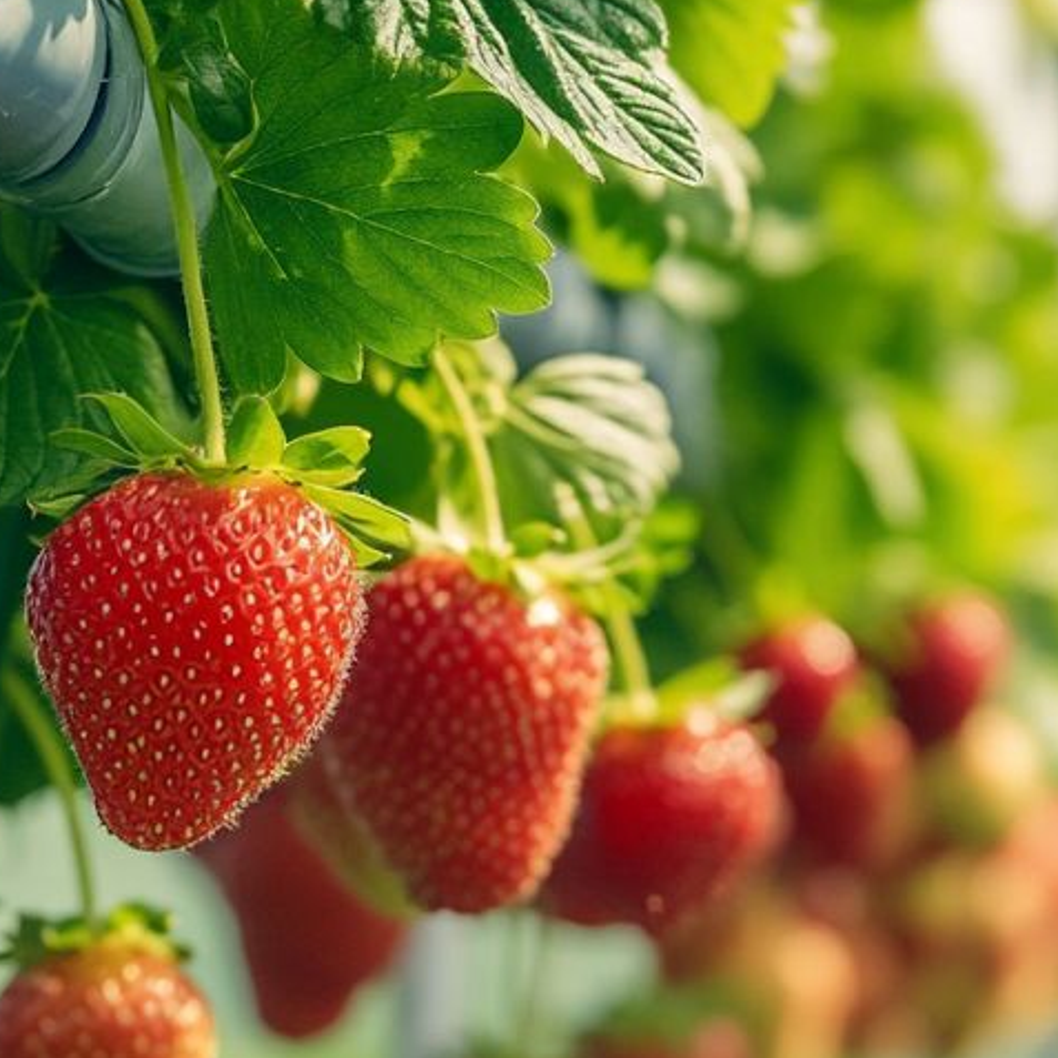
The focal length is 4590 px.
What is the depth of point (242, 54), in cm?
52.5
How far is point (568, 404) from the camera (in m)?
0.647
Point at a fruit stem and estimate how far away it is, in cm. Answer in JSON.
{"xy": [182, 229], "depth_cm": 51.8}
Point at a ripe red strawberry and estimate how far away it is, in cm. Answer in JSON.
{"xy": [194, 646], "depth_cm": 50.9}
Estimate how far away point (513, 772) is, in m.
0.600
